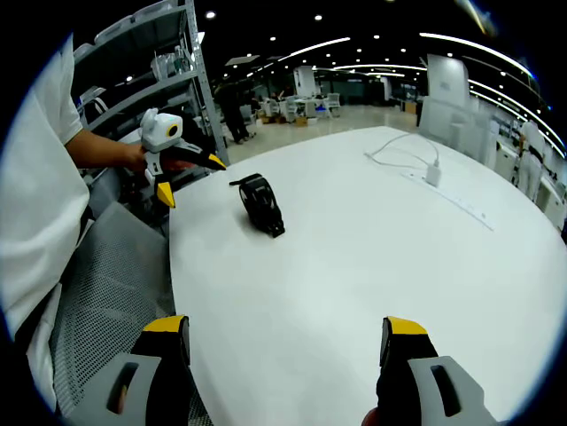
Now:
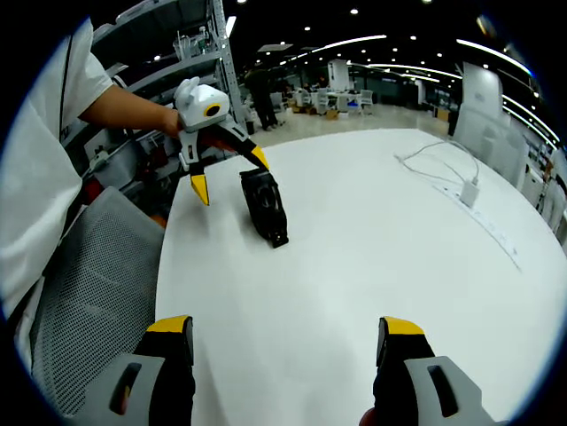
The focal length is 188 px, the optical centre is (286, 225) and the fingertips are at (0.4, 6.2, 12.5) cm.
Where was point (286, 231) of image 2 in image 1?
[282, 223]
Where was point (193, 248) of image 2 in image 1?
[199, 251]
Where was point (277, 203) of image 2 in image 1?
[273, 201]
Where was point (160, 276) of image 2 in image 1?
[173, 280]
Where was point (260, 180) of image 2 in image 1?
[257, 183]
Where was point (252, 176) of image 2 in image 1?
[248, 181]
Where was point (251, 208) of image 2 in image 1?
[248, 208]
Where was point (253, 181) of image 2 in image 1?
[251, 185]
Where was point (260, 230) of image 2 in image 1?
[259, 225]
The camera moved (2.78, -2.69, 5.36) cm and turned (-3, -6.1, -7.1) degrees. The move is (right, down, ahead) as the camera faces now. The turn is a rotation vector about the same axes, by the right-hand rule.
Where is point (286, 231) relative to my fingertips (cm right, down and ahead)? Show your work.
Match in image 1: (282, 223)
Lens distortion: small
Without the rotation = (282, 223) rotated by (3, 6.1, 7.1) degrees = (303, 214)
Disparity in x = 303 - 286 = 17 px
Pixels from centre = 303 - 286 = 17 px
Depth = (focal length * move right - pixels from centre * move ahead) / disparity = (188 * 2.78 - 17 * 5.36) / 17 = (522.64 - 91.12) / 17 = 431.52 / 17 = 25.4 cm
Right of the camera = (x - centre x) * depth / focal length = (286 - 286) * 25.4 / 188 = 0.0 cm
Down from the camera = (y - centre y) * depth / focal length = (231 - 225) * 25.4 / 188 = 0.8 cm
From the fingertips = (right, down, depth) - fingertips = (0.0, 0.8, 25.4) - (0.4, 6.2, 12.5) = (-0.4, -5.4, 12.9) cm
Is that point where the fingertips would close? no
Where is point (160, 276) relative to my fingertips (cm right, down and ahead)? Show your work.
Match in image 1: (173, 280)
Lens distortion: too large to triangulate
Depth: about 24.2 cm
Right of the camera: about -19.9 cm
Down from the camera: about 8.1 cm
From the fingertips = (right, down, depth) - fingertips = (-19.9, 8.1, 24.2) - (0.4, 6.2, 12.5) = (-20.3, 1.9, 11.7) cm
Is that point where the fingertips would close? no
